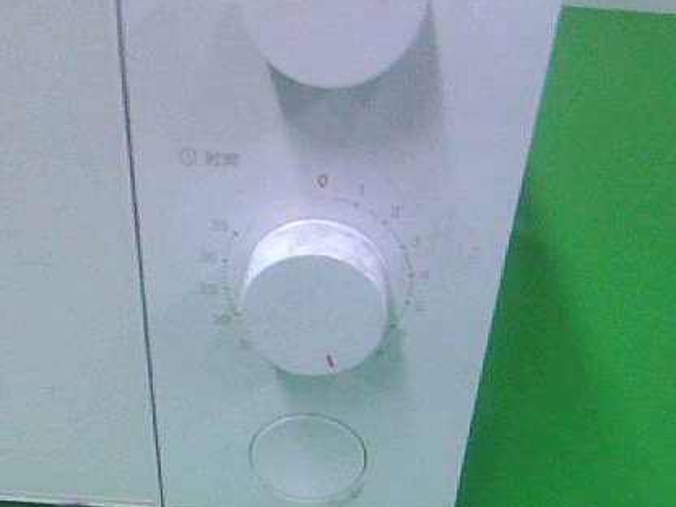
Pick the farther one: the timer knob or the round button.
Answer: the round button
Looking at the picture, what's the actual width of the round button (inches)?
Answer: roughly 1.4 inches
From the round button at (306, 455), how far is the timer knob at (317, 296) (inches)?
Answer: roughly 2.6 inches
